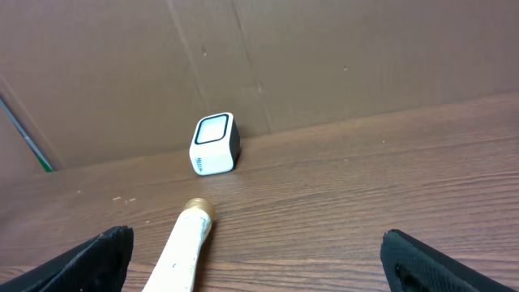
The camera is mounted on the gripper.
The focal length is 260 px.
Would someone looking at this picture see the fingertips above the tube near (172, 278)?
yes
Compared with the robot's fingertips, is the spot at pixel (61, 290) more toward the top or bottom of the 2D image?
bottom
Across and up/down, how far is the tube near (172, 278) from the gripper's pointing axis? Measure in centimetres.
9.4 left and 18.2 down
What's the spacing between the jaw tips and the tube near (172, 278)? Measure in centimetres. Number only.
24.2
